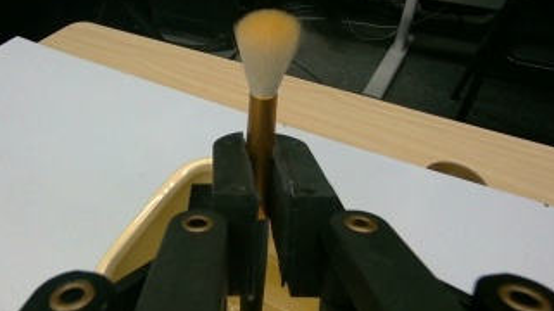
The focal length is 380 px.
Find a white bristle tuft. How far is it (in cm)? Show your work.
Position in the image: (268, 28)
Opposite edges: (240, 53), (294, 53)
Size in pixels = 294 - 240 = 54 px
Actual size ~ 1.2 cm
Distance = focal length * actual size / size in pixels = 380 * 1.2 / 54 = 8.4 cm
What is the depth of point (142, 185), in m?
0.308
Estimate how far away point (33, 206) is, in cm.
30.0
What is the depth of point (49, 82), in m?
0.430
